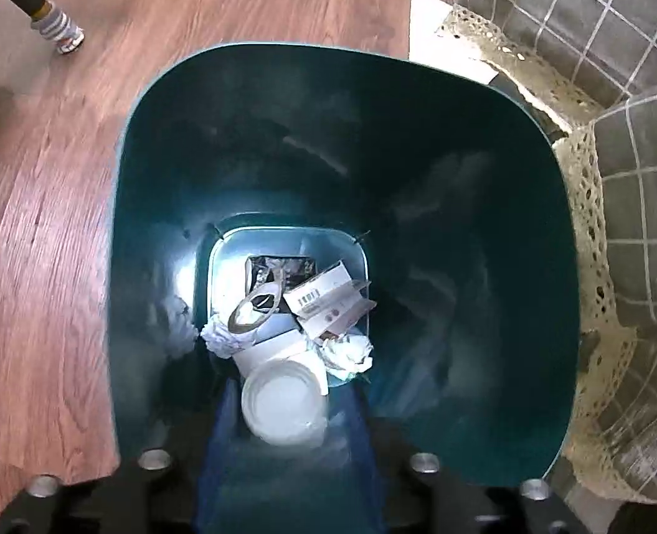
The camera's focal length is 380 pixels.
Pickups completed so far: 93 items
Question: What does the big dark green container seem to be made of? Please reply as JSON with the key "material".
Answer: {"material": "plastic"}

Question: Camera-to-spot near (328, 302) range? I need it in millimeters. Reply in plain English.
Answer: Roughly 401 millimetres.

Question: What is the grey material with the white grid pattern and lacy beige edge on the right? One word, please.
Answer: Cloth

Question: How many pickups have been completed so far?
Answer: 93 items

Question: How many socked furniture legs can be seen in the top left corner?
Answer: There is one furniture leg with a striped sock on it.

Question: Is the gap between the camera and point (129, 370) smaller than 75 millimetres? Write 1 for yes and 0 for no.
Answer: 0

